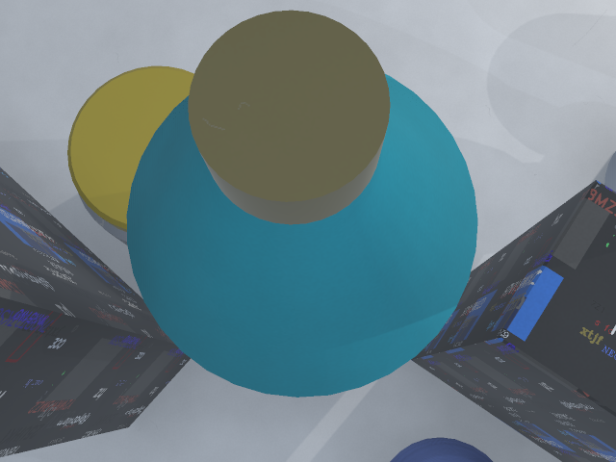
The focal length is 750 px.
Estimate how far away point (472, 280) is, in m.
0.367
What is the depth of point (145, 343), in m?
0.296
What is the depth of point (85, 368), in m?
0.249
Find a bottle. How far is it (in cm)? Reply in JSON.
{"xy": [300, 213], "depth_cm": 11.6}
